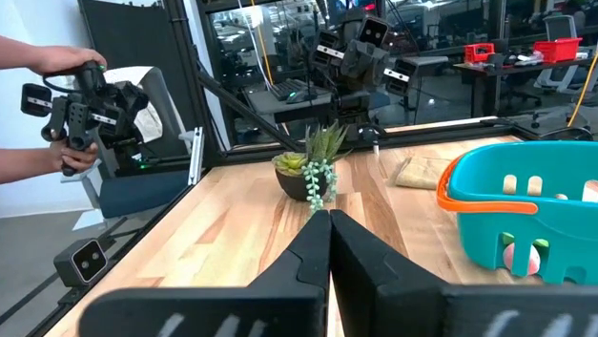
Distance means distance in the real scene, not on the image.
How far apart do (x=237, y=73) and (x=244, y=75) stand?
9.4 centimetres

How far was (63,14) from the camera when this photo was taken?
2.73 m

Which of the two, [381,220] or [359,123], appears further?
[359,123]

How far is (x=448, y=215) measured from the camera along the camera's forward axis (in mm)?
438

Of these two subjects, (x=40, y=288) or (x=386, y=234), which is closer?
(x=386, y=234)

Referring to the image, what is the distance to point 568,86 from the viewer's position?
10.035 feet

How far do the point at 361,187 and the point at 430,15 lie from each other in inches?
142.55

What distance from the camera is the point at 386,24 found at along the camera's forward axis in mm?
541

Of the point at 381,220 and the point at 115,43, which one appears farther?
the point at 115,43

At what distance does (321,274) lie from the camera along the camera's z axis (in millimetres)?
63

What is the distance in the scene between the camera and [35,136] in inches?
109.39

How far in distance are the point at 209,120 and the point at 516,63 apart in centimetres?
224.6

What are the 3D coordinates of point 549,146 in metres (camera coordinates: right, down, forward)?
(0.298, -0.026, 0.360)

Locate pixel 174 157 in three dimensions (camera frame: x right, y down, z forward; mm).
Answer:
(-354, -30, 880)

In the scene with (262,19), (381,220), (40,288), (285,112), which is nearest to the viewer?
(381,220)

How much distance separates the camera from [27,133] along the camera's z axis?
9.090 feet

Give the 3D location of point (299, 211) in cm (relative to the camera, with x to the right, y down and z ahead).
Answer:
(0.0, 7.2, 52.0)

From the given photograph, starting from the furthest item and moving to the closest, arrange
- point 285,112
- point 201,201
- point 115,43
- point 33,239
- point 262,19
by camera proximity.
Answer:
point 262,19
point 115,43
point 33,239
point 285,112
point 201,201

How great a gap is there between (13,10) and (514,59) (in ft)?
12.37

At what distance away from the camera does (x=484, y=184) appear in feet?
1.31

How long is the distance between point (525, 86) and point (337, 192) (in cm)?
404.7

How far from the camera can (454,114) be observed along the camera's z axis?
353.6 cm

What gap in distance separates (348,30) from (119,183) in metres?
1.44
